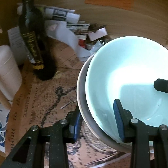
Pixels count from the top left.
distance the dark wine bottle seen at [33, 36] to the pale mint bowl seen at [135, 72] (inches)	9.1
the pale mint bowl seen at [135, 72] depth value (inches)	5.9
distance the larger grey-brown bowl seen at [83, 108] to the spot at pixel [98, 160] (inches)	5.7
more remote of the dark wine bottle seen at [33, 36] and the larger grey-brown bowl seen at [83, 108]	dark wine bottle
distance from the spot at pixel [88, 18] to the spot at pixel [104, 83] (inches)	14.2
